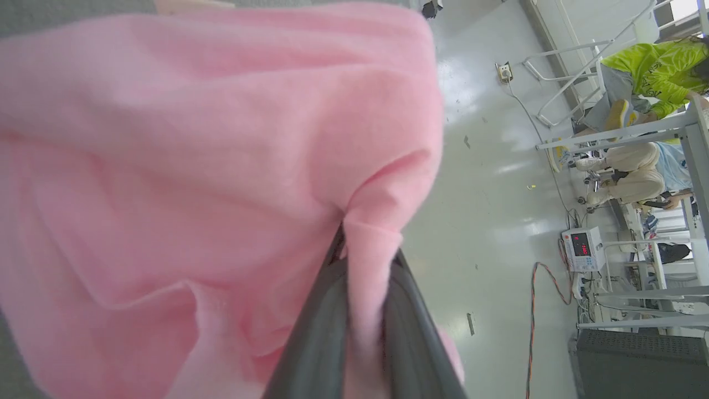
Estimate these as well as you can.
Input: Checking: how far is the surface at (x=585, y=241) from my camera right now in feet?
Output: Around 6.6 feet.
